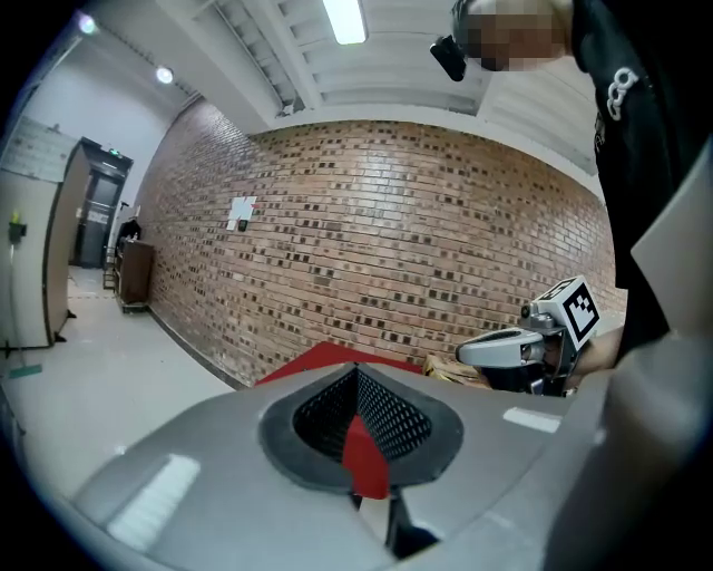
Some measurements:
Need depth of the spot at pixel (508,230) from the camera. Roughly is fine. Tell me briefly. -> About 858 mm from the camera.
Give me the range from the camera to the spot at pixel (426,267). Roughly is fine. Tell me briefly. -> About 955 mm.
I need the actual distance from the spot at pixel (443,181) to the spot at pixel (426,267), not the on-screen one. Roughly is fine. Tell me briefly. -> Best guess: 611 mm.
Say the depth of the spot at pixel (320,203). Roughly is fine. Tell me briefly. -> 1104 mm from the camera.
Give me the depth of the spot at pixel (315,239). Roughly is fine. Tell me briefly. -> Estimated at 1094 mm.
